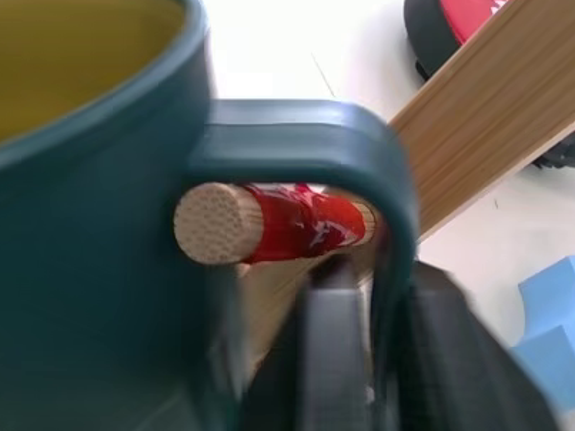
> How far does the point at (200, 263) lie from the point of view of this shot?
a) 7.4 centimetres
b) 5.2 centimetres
a
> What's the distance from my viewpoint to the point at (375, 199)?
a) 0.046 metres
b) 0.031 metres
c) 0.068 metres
c
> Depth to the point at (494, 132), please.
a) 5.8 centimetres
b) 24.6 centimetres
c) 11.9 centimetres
c
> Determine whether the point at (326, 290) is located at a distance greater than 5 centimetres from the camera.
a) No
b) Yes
b
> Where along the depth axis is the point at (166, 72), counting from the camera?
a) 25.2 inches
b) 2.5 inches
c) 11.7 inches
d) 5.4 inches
b
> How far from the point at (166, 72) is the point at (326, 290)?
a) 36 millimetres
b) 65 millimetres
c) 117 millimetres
a
